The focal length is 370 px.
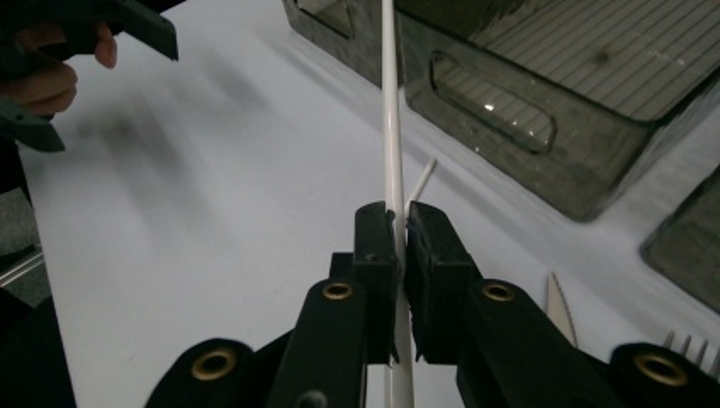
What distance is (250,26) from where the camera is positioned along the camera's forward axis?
0.38 m

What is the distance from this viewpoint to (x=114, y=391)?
19.9 cm

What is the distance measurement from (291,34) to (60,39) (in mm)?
186

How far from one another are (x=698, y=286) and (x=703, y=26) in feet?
0.71

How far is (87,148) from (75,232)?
9.0 cm

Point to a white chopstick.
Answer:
[391, 153]

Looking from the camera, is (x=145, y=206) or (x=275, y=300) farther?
(x=145, y=206)

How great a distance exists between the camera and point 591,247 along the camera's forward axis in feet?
0.64

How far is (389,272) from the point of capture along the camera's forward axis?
0.07 m

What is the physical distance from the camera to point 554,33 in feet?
0.96

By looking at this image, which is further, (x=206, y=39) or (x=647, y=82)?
(x=206, y=39)

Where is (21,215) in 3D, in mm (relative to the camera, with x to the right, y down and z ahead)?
(-1134, 37, 1229)

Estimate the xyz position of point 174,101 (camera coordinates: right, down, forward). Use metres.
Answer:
(-0.169, -0.094, 0.335)

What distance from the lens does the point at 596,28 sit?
11.28 inches

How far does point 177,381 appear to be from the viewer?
0.161 ft

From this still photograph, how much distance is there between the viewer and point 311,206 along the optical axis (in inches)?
9.56

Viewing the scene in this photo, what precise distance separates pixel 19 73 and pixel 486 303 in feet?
0.99

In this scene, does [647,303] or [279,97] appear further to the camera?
[279,97]
